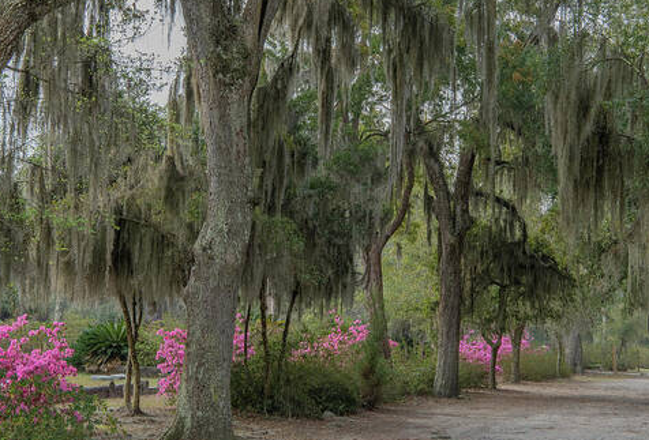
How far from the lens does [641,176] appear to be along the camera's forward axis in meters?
10.7

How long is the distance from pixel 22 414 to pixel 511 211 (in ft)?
38.7

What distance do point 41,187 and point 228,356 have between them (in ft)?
12.8

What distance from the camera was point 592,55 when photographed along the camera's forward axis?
12.0 metres

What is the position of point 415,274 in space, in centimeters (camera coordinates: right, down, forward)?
(256, 154, 1994)

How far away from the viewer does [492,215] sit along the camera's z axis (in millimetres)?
14782

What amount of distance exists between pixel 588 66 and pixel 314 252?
506 cm

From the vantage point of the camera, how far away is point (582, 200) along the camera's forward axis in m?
10.9

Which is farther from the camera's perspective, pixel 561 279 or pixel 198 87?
pixel 561 279

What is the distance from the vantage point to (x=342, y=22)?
10.1 meters

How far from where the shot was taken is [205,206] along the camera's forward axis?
30.4ft

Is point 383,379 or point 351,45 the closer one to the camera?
point 351,45

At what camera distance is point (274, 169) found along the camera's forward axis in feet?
32.0

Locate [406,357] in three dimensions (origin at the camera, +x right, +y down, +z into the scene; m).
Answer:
(2.13, 3.55, 18.26)

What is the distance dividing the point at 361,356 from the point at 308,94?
454cm

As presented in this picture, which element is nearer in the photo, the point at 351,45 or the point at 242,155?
the point at 242,155

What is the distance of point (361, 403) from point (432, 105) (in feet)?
19.4

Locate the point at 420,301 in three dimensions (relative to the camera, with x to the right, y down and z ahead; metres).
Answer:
(2.54, 2.16, 18.69)

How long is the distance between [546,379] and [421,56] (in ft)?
57.3

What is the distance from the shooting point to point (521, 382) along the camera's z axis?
2253cm

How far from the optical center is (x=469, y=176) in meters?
14.7

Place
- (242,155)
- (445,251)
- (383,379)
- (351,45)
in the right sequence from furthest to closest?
(445,251) > (383,379) > (351,45) > (242,155)

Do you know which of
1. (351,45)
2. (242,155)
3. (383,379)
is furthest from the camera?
(383,379)
